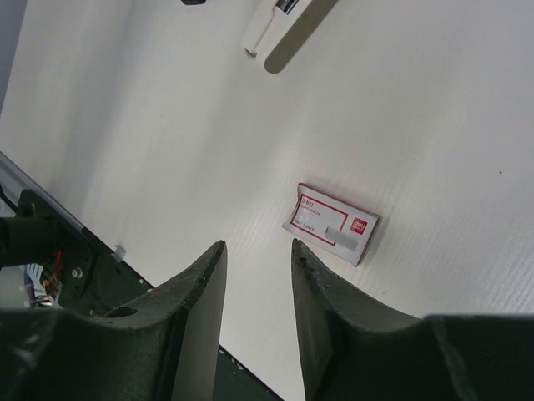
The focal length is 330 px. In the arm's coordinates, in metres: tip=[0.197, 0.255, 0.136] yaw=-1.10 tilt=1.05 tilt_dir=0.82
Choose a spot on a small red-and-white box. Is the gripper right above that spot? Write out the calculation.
Small red-and-white box: pixel (338, 227)
Where the gripper would land: (335, 241)
Error right in the picture ≈ 0.003 m
Error up in the picture ≈ 0.011 m
Picture right, in the arm's axes = (cos(yaw), sin(yaw)) = (cos(-1.10), sin(-1.10)) = (0.454, -0.891)
Picture up, in the arm's axes = (-sin(yaw), cos(yaw)) = (0.891, 0.454)
Move = error right × picture right + error up × picture up = 0.003 × (0.454, -0.891) + 0.011 × (0.891, 0.454) = (0.011, 0.002) m
Goal = tip + move = (0.197, 0.255) + (0.011, 0.002) = (0.208, 0.257) m
Distance to move = √(0.011² + 0.002²) = 0.011 m
Lined up (within 0.02 m)? 0.011 < 0.02, so yes
